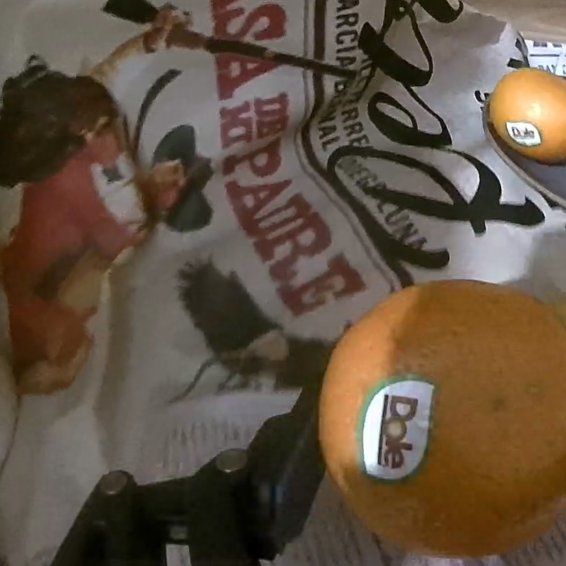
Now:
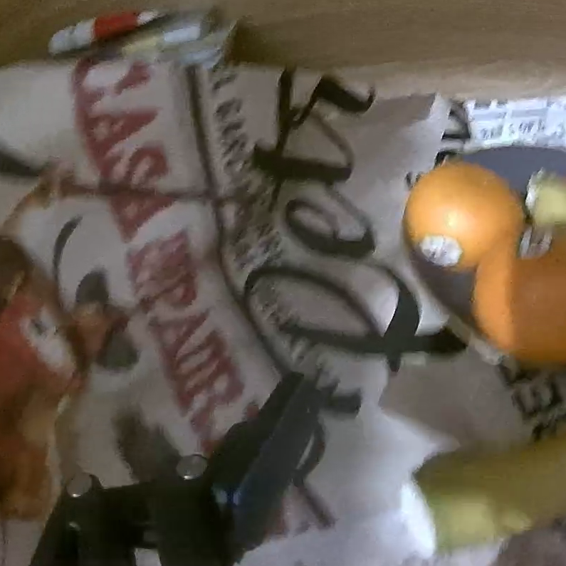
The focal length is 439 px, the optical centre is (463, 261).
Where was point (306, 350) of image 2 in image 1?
[393, 213]
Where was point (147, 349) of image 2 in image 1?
[221, 210]
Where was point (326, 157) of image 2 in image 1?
[412, 58]
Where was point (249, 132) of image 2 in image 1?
[361, 14]
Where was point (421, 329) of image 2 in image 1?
[504, 200]
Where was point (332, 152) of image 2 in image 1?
[418, 54]
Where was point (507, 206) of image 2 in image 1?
out of view
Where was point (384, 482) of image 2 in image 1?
hidden
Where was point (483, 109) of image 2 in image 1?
[541, 48]
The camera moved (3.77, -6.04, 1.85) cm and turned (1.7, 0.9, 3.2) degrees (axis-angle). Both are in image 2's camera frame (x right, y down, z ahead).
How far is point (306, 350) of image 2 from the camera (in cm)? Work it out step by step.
Match in image 1: (393, 213)
Lens distortion: too large to triangulate
Depth by eye ≈ 20.4 cm
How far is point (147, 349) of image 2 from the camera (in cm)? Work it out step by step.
Match in image 1: (221, 210)
Lens distortion: too large to triangulate
Depth by eye ≈ 18.7 cm
